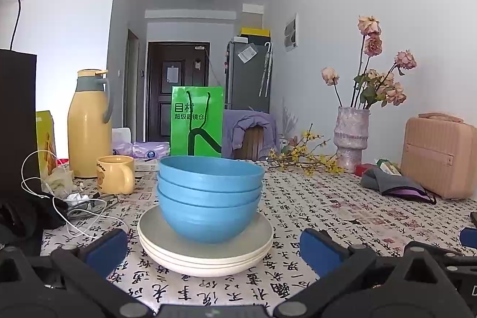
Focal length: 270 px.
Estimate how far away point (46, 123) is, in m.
0.651
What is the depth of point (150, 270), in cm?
33.2
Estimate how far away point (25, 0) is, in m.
2.468
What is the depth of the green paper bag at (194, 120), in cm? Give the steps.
Real size ≈ 16.9 cm
Opposite edges: (171, 120), (222, 122)
Apparent size = √((222 - 171)² + (122 - 120)²) = 51 px
Distance from the camera = focal length · real size / apparent size = 270 · 16.9 / 51 = 89.5 cm
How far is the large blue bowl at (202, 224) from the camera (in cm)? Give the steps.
Real size ≈ 11.4 cm
Opposite edges: (163, 216), (250, 221)
Apparent size = √((250 - 163)² + (221 - 216)²) = 87 px
Distance from the camera = focal length · real size / apparent size = 270 · 11.4 / 87 = 35.4 cm
